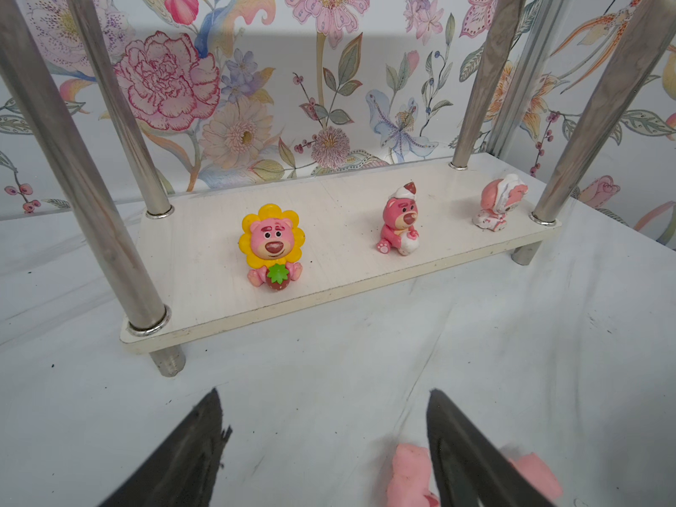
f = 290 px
- What translation vector, in millimeters, points from the camera to the dark pink bear? Axes: x right, y down, z forward.
= (75, -24, 285)
- Suppose the camera sits at the origin with axes x right, y down, z forward. Where, in millimeters, is the pig?
= (55, 144, 192)
